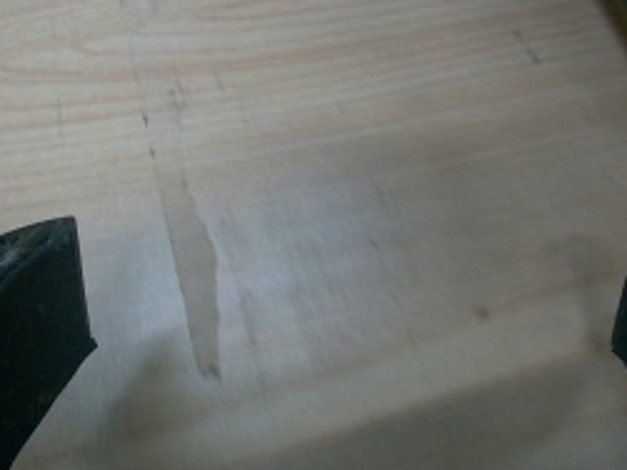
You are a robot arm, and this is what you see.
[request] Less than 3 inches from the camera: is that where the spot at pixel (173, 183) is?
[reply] No.
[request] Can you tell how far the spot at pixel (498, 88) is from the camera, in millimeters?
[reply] Somewhere near 134 millimeters.
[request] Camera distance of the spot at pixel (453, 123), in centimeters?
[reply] The camera is 13.0 centimeters from the spot at pixel (453, 123).
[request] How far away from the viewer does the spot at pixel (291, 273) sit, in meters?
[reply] Roughly 0.114 meters from the viewpoint.
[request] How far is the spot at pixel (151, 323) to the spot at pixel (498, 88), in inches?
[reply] Approximately 3.9 inches.
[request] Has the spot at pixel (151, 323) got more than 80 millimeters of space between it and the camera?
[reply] Yes.
